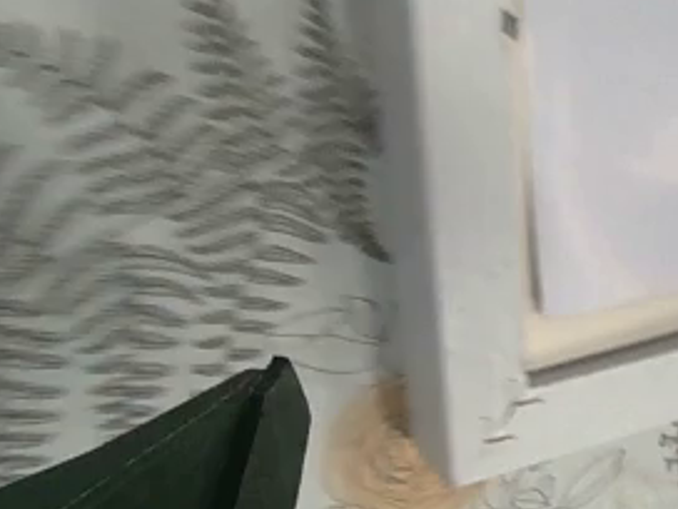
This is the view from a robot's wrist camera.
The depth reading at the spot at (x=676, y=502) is 27 centimeters.
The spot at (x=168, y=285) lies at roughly 22 centimeters from the camera.
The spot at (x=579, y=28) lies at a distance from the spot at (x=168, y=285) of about 9 centimeters.
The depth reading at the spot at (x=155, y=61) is 20 centimeters.
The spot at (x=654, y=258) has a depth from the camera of 22 centimeters.
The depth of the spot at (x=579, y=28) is 21 centimeters.
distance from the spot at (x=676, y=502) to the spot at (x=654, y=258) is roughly 8 centimeters
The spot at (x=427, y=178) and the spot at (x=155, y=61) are 5 centimeters apart.
